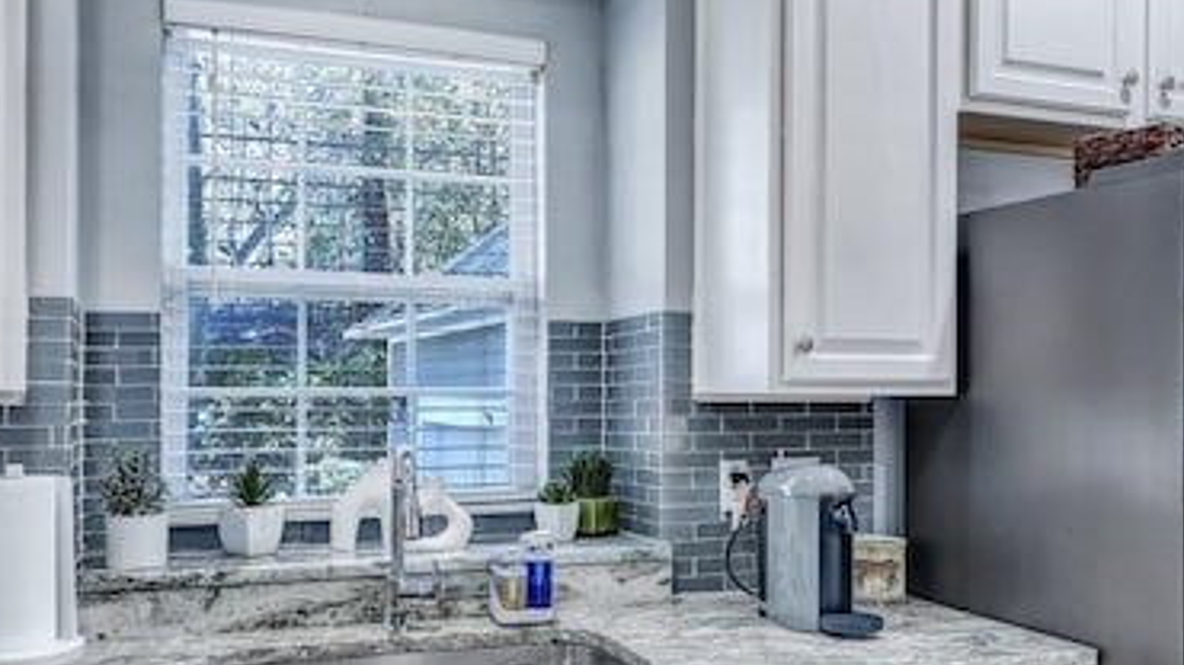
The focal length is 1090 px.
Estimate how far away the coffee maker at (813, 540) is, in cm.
210.2
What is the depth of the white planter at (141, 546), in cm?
205.7
